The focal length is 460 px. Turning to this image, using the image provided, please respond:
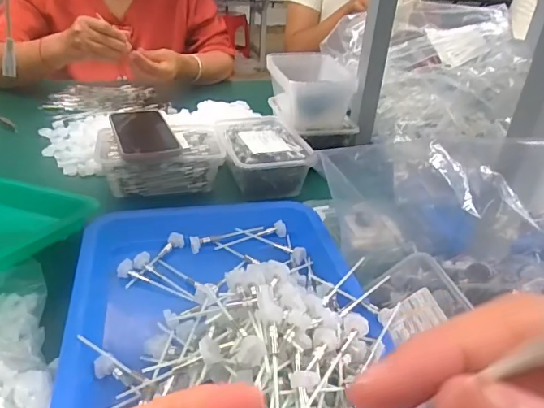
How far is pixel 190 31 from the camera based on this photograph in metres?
1.073

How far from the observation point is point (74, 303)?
403 mm

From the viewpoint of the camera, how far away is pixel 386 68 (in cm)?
73.7

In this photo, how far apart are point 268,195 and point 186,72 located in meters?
0.427

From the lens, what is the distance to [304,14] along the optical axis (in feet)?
4.070

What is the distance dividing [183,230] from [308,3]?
0.918 m

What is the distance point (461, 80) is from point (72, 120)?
25.40 inches

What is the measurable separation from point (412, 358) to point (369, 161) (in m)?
0.541

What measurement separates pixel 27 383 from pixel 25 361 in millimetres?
20

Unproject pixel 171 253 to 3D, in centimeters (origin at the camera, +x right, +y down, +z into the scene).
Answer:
(-11.1, 5.4, 50.9)

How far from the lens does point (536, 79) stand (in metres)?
0.418

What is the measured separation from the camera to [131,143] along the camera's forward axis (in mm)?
903

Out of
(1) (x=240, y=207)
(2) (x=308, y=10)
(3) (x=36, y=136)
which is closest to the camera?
(1) (x=240, y=207)

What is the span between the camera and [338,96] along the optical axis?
690 millimetres

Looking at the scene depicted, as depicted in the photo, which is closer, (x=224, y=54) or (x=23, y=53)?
(x=23, y=53)

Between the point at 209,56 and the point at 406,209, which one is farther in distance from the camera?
the point at 209,56

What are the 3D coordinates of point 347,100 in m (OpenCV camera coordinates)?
(0.115, -0.158, 0.704)

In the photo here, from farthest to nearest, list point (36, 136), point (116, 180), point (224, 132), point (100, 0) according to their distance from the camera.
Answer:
point (100, 0), point (36, 136), point (224, 132), point (116, 180)

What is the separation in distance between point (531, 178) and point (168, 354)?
37.0 cm

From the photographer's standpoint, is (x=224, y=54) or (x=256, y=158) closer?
(x=256, y=158)

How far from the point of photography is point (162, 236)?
1.718 feet

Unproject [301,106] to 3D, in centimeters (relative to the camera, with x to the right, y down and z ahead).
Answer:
(4.5, -14.7, 69.6)

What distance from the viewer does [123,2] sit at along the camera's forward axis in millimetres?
1038
